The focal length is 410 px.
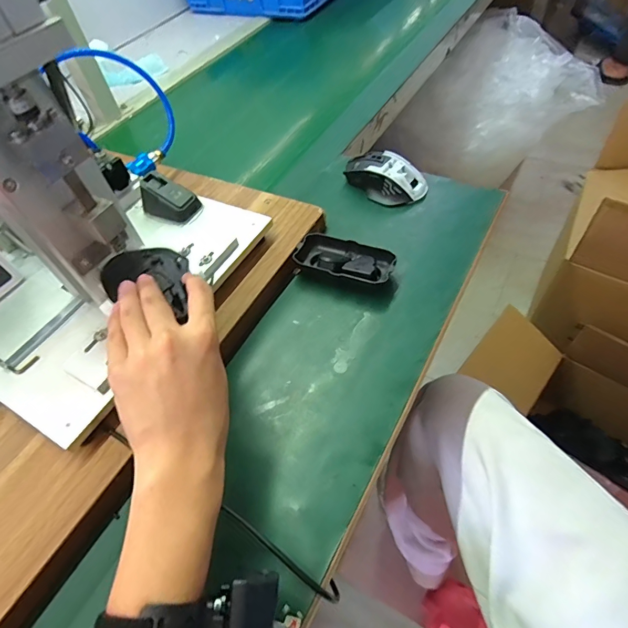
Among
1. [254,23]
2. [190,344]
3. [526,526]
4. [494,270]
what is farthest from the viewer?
[494,270]

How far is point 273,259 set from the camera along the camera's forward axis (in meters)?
0.48

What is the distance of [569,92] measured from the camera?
1178mm

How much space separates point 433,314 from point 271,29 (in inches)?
37.82

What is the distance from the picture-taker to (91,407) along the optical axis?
35.3cm

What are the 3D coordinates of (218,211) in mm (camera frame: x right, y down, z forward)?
(-112, -121, 485)

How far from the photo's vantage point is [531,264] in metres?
1.49

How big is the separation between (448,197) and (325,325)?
9.87 inches

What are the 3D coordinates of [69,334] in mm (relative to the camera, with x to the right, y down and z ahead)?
(-239, 20, 403)

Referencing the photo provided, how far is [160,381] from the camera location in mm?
276

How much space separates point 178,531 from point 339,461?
0.15 m

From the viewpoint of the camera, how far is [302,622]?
292 mm

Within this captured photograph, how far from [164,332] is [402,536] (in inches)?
29.14

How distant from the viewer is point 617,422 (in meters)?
1.05

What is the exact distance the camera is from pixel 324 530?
324 mm

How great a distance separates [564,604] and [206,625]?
347 millimetres

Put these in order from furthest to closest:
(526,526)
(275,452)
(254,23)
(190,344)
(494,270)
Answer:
(494,270), (254,23), (526,526), (275,452), (190,344)

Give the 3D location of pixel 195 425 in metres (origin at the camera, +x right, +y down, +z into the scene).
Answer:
(-0.079, 0.074, 0.275)

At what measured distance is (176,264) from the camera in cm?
38.5

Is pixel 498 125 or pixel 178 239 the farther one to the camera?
pixel 498 125

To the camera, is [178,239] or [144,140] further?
[144,140]

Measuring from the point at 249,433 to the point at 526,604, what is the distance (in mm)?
325
